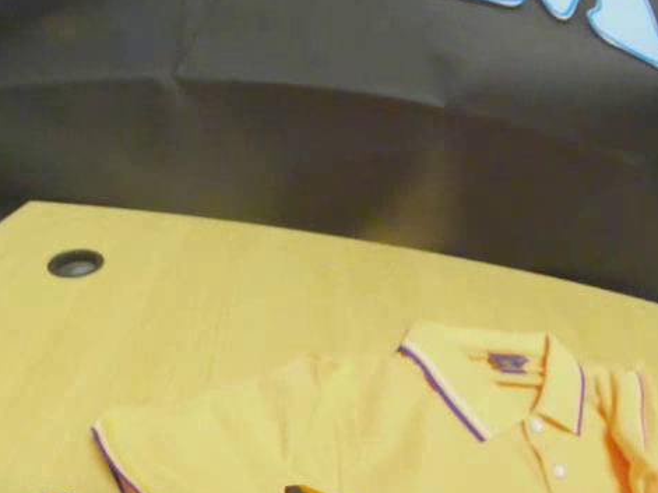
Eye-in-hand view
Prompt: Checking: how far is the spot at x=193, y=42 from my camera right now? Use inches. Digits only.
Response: 18.9

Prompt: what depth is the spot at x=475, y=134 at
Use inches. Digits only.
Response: 20.6

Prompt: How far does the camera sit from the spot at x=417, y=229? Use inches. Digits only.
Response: 22.2

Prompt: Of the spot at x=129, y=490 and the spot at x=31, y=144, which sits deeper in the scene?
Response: spot at x=31, y=144

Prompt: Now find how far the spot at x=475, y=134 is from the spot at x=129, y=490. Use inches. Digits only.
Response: 21.2

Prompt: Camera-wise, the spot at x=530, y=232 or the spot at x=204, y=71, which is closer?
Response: spot at x=204, y=71

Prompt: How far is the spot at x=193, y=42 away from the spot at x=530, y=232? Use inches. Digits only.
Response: 19.7

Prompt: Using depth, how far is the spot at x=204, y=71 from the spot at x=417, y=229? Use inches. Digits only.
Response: 13.2

